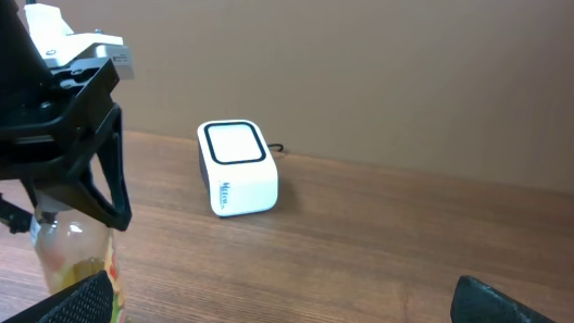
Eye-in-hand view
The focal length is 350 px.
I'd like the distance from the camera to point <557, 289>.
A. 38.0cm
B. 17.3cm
A.
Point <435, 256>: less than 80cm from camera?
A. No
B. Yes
B.
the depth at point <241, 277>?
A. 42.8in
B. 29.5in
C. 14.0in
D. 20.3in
C.
